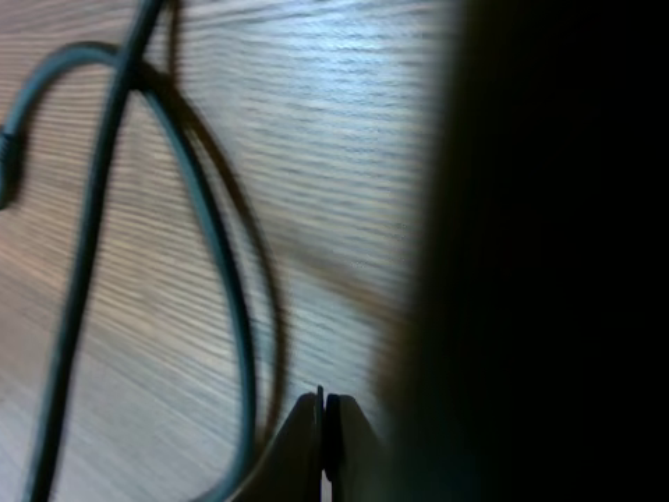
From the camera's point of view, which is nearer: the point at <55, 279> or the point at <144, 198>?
The point at <144, 198> is nearer the lens.
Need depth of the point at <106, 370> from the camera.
The depth is 0.173 meters.
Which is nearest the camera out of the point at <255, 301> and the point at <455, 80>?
Looks like the point at <455, 80>.
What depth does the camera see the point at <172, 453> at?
Roughly 0.160 meters from the viewpoint.
